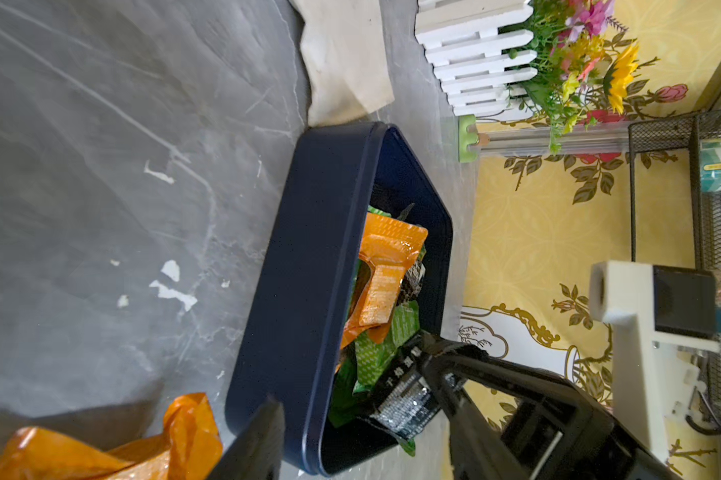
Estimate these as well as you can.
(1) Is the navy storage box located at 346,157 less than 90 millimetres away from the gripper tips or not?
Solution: No
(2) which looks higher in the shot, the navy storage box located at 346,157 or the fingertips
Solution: The navy storage box located at 346,157
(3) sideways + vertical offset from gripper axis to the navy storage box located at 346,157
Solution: Left by 8 millimetres, then up by 36 millimetres
